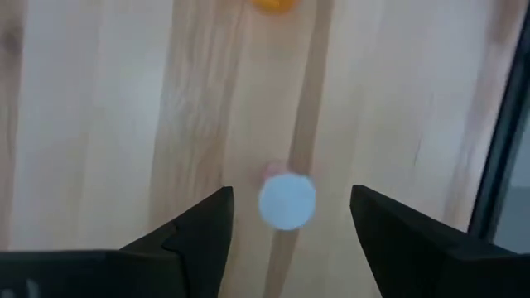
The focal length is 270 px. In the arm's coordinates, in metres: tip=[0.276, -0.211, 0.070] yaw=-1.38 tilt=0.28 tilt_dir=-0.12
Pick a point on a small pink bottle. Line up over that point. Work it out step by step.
Small pink bottle: pixel (287, 199)
Going straight down, the gripper lands at: (285, 189)
Error right in the image ≈ 0.001 m
Error up in the image ≈ -0.004 m
Image right, in the arm's axes = (cos(yaw), sin(yaw)) = (cos(-1.38), sin(-1.38)) = (0.190, -0.982)
Image up, in the arm's axes = (-sin(yaw), cos(yaw)) = (0.982, 0.190)
Move = error right × image right + error up × image up = 0.001 × (0.190, -0.982) + (-0.004) × (0.982, 0.190) = (-0.004, -0.002) m
New position = tip + move = (0.276, -0.211) + (-0.004, -0.002) = (0.272, -0.213) m
Length of the move = √((-0.004)² + (-0.002)²) = 0.004 m
Lined up to begin with (within 0.02 m)? 0.004 < 0.02, so yes
